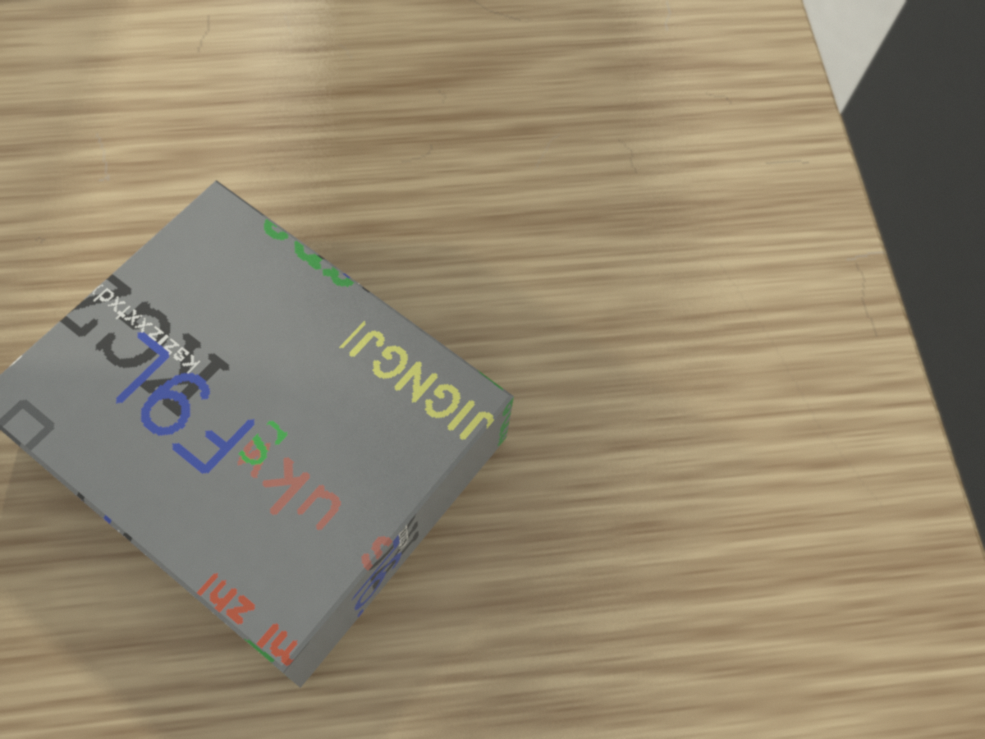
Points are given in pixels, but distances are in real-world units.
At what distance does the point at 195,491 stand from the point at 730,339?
0.14 meters

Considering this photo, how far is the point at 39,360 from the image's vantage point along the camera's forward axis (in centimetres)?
20.7

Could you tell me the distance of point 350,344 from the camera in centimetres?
21.2

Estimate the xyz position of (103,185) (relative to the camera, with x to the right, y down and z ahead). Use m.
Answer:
(-0.103, -0.049, 0.258)

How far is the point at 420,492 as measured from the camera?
19.9cm

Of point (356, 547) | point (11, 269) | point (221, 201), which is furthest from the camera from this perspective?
point (11, 269)

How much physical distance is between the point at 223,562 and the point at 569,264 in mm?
117

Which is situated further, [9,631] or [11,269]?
[11,269]

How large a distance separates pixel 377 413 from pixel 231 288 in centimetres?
4.4

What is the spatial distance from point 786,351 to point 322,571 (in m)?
0.13

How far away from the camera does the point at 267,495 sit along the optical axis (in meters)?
0.20

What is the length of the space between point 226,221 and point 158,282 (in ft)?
0.07

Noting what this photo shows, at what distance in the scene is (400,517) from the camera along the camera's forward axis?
19.7 centimetres

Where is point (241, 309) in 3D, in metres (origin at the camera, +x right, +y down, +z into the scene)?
(-0.055, -0.013, 0.214)

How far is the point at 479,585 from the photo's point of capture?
219 millimetres

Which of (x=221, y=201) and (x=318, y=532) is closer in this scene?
(x=318, y=532)

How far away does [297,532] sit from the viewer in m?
0.19

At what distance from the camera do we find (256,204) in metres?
0.26

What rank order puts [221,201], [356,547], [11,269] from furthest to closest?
[11,269] → [221,201] → [356,547]

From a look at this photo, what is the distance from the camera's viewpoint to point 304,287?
8.55 inches

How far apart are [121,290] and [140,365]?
19 millimetres

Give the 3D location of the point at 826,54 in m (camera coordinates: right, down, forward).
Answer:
(0.490, -0.462, 1.430)

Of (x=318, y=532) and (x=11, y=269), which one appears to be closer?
(x=318, y=532)
